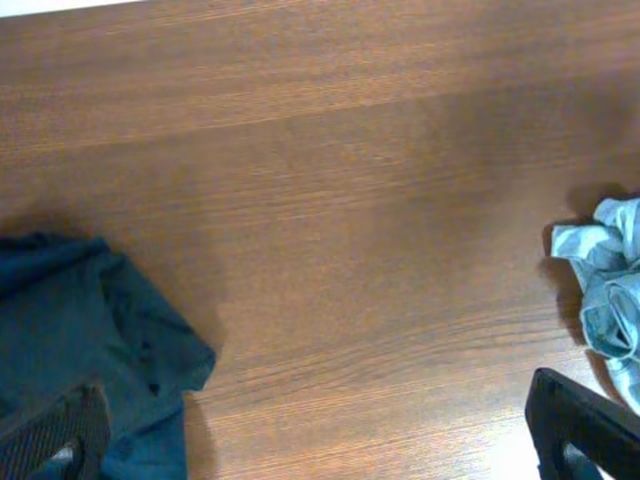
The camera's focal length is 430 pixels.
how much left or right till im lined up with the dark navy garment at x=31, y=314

Left by 8.8 inches

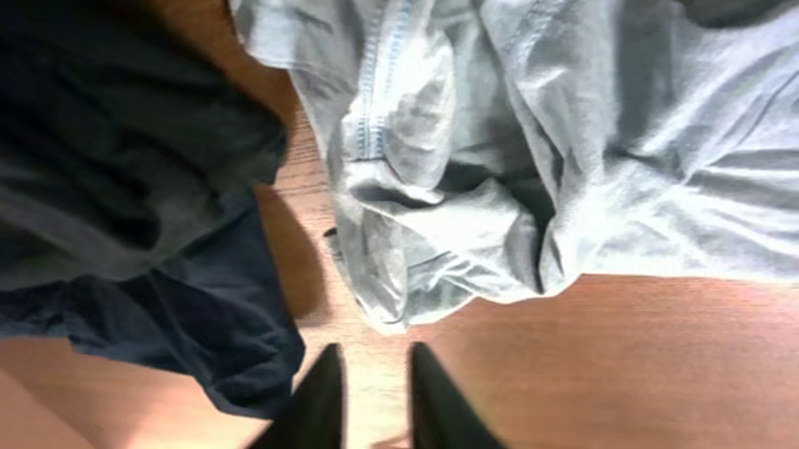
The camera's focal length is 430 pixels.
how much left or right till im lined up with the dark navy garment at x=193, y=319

Left by 4.8 inches

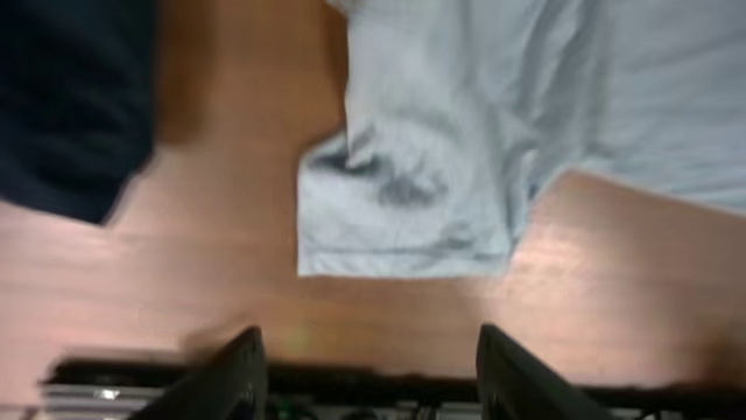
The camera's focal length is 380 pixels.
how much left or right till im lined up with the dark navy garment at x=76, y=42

Left by 5.4 inches

